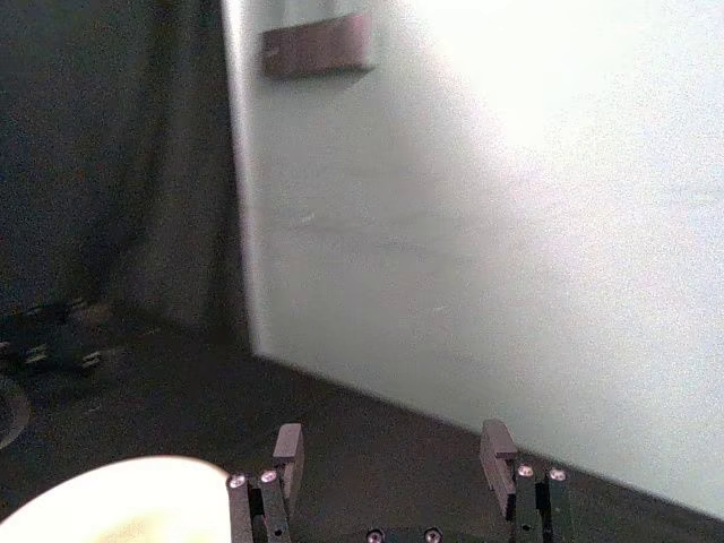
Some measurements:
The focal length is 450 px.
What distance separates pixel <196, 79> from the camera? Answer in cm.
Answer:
91.4 centimeters
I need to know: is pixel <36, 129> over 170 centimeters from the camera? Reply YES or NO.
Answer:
NO
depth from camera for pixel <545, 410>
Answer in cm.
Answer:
74.8 centimeters
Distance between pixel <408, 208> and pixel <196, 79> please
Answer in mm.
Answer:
521 millimeters
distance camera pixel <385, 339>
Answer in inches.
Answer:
35.4 inches
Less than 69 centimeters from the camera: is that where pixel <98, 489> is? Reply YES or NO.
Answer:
YES
